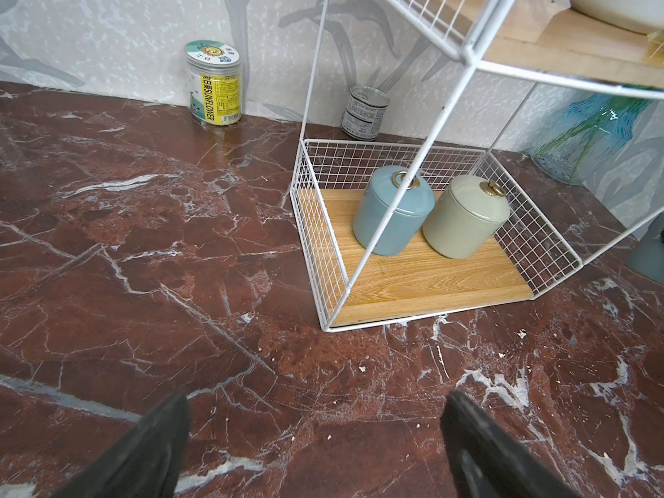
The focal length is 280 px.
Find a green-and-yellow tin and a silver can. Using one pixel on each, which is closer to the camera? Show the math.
Green-and-yellow tin: at (216, 83), depth ~ 40.6 cm
Silver can: at (366, 111), depth ~ 48.7 cm
Compare the depths: 40.6 < 48.7
Closer to the camera: green-and-yellow tin
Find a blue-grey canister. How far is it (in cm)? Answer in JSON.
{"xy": [410, 214], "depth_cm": 29.4}
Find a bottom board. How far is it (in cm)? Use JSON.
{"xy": [427, 279], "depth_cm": 34.5}
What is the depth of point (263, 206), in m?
0.373
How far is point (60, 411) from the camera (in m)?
0.207
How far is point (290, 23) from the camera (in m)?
0.434
